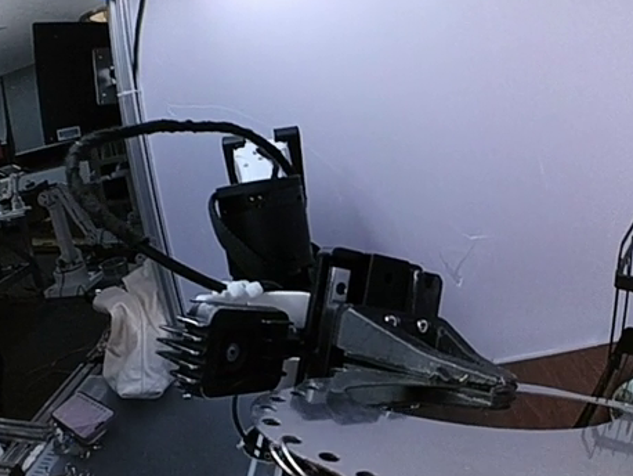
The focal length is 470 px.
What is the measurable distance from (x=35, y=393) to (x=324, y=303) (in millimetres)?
2526

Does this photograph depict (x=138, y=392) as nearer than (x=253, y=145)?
No

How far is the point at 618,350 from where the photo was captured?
24.10 inches

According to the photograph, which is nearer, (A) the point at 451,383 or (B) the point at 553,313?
(A) the point at 451,383

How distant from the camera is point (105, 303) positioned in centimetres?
80.5

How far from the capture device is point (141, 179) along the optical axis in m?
0.749

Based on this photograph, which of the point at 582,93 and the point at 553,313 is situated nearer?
the point at 582,93

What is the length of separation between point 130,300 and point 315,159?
0.413 m

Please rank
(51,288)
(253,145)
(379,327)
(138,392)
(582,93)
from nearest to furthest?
1. (379,327)
2. (253,145)
3. (582,93)
4. (138,392)
5. (51,288)

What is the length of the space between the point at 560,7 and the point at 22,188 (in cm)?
408.1

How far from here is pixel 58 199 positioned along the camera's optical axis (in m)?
1.238

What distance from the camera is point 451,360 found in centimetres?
17.6

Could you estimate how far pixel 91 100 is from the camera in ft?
2.574

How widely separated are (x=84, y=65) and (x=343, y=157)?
50.9cm

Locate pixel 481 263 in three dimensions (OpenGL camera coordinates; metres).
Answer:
(0.284, -0.044, -0.774)

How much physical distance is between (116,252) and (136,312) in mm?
571

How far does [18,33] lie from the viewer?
3.680 meters

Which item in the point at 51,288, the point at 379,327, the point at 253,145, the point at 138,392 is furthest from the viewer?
the point at 51,288

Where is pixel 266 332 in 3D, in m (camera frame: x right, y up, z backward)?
(-0.020, -0.037, -0.181)

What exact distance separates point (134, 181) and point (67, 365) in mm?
2140

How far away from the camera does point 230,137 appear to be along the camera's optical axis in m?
0.523

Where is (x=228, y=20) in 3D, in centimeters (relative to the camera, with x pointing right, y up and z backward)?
(-14.0, 34.2, -67.8)

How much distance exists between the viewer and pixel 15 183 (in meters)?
3.364
